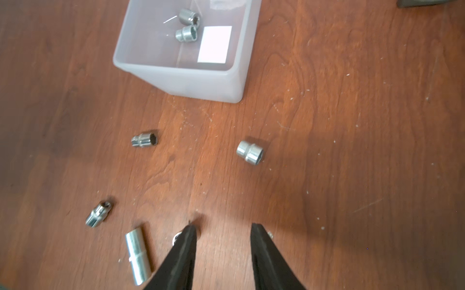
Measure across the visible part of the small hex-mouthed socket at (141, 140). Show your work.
Physical span ~ 2.9 cm
Edge pixels: (131, 142), (156, 138)
Span in the image = sqrt((156 - 131)**2 + (142 - 138)**2) = 25 px
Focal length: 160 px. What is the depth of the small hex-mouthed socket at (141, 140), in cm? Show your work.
Depth = focal length * physical span / span in the image = 160 * 2.9 / 25 = 18.6 cm
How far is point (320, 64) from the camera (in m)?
0.169
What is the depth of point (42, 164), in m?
0.248
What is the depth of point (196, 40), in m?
0.205
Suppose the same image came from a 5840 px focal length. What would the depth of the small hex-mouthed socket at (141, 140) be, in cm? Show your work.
Depth = focal length * physical span / span in the image = 5840 * 2.9 / 25 = 677.4 cm
